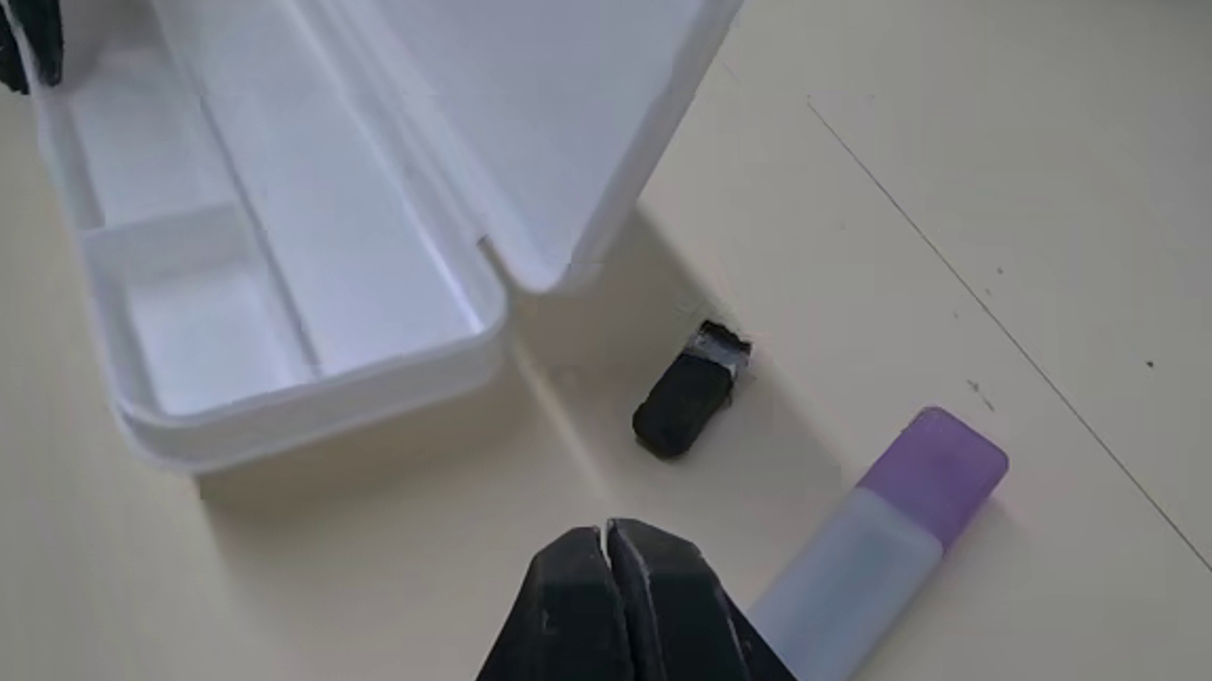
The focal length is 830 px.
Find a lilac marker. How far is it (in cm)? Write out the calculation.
Pixel: (839, 597)
Endpoints: (835, 514), (921, 585)
Size in the image = √((921 - 835)² + (585 - 514)²) = 112 px
True size ≈ 2.5 cm
Depth = focal length · true size / size in the image = 830 · 2.5 / 112 = 18.5 cm
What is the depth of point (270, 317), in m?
0.22
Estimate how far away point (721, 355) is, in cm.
22.3
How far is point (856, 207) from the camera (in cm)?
28.1
